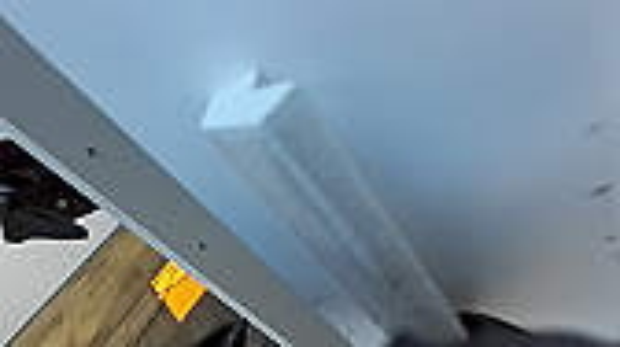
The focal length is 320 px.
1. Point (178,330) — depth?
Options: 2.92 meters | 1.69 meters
1.69 meters
